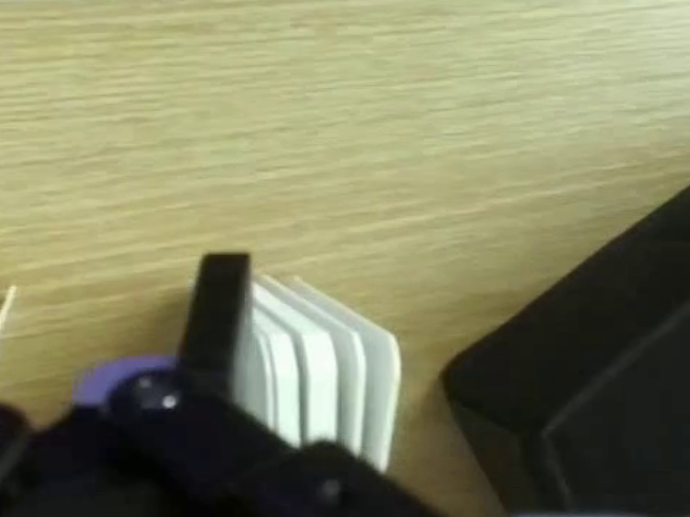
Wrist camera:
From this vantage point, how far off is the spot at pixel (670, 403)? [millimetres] 344
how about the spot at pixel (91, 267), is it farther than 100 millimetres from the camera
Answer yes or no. Yes.
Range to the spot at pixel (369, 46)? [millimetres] 314
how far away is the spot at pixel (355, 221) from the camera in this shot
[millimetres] 320
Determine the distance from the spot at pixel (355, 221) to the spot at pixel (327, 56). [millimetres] 50
